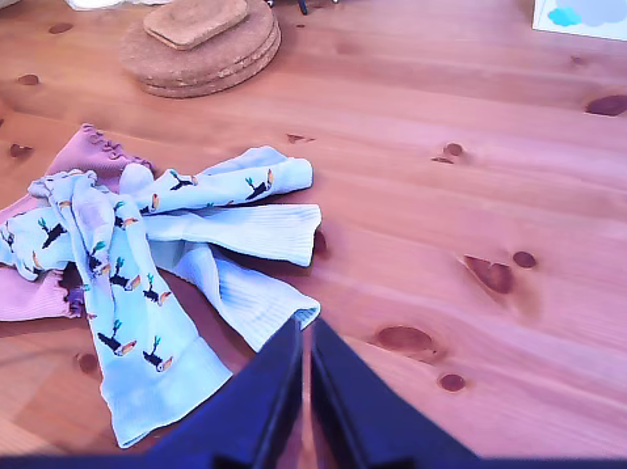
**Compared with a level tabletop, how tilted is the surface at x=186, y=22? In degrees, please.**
4

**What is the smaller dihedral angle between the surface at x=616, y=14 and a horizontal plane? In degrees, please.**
87

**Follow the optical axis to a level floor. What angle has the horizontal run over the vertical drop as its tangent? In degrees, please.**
44

